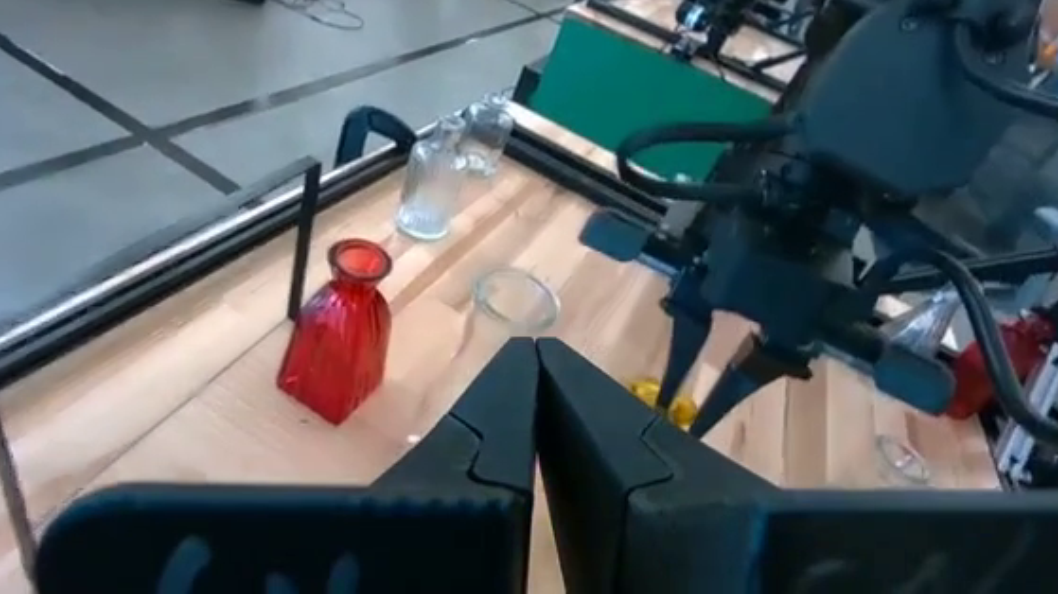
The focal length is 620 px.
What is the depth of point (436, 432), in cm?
7.0
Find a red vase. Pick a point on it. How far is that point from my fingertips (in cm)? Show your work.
Where the fingertips would meet: at (541, 366), depth ~ 11.0 cm
Red vase: at (339, 330), depth ~ 36.4 cm
Ahead = object depth - fingertip depth = 36.4 - 11.0 = 25.4 cm
Right of the fingertips ~ -9.6 cm
Down from the fingertips ~ 2.3 cm
Total distance = sqrt(ahead**2 + right**2 + down**2) = sqrt(25.4**2 + (-9.6)**2 + 2.3**2) = 27.3 cm
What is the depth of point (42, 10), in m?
2.609
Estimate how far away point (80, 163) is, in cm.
190.5
